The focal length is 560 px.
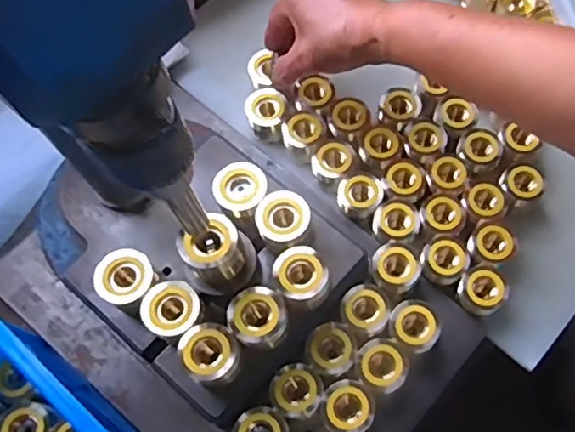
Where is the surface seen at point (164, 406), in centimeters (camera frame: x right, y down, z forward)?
(-9.9, 15.6, 46.0)

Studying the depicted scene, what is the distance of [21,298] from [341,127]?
31.9cm

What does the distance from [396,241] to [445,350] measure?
0.335 feet

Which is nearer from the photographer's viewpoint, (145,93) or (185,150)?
(145,93)

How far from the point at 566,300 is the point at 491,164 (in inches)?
5.66

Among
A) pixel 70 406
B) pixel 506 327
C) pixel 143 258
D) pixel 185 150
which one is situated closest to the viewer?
pixel 185 150

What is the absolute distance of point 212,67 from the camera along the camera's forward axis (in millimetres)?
609

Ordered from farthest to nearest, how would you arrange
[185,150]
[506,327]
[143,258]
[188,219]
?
[506,327] > [143,258] > [188,219] > [185,150]

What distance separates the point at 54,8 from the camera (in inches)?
6.29

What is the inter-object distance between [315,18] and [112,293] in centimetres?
25.9

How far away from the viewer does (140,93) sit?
0.726ft

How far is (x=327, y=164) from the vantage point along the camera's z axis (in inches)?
20.47

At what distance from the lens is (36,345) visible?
0.489 m

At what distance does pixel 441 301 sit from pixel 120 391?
0.913ft

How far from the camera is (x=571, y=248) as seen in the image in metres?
0.491

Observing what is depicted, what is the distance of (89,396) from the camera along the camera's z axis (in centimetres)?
48.2

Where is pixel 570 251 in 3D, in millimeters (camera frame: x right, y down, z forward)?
(264, 32, 490)

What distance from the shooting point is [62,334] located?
1.603 feet

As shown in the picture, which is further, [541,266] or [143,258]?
[541,266]

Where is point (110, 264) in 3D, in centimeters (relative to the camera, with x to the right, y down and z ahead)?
(-12.5, 3.6, 42.1)

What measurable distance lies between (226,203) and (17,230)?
22.2cm

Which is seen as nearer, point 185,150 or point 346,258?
point 185,150

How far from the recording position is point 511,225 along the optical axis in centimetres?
49.5
